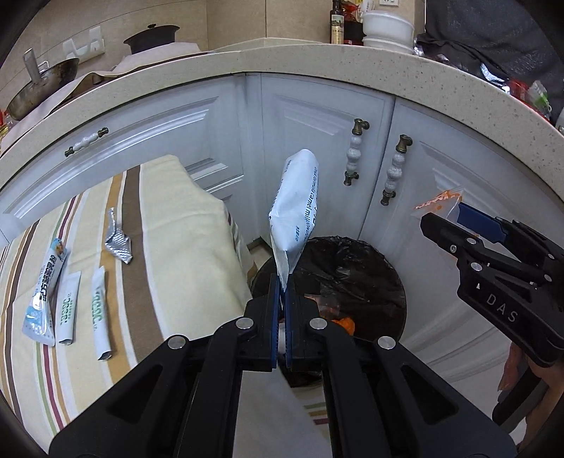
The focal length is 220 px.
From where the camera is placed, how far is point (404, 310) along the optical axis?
12.31 inches

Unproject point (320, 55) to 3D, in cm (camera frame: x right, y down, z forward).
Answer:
(5.9, -26.7, 25.6)

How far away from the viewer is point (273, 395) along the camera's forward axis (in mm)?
106

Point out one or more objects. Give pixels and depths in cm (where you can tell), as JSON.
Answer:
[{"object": "table", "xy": [169, 225], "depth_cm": 21.4}, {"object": "bin", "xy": [355, 260], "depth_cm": 43.3}, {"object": "sachets", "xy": [66, 310]}, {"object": "white milk powder pouch", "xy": [296, 207], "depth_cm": 13.2}]

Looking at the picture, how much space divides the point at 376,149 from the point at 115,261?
380mm

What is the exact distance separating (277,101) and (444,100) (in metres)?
0.367

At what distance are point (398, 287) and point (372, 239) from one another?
11.1 centimetres

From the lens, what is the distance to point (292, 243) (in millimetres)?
117

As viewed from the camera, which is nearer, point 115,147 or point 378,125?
point 378,125

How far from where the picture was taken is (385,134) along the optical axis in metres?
0.278

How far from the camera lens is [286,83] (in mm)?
382

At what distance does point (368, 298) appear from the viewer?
1.280 feet

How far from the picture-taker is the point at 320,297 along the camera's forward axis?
40.8cm

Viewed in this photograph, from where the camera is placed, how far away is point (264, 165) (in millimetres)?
613

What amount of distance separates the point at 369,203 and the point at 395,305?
191 mm

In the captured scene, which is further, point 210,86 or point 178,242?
point 210,86

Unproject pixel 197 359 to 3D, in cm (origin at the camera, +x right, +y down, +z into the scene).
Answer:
(-3.1, 4.7, 6.3)

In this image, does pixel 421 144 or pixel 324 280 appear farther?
pixel 324 280
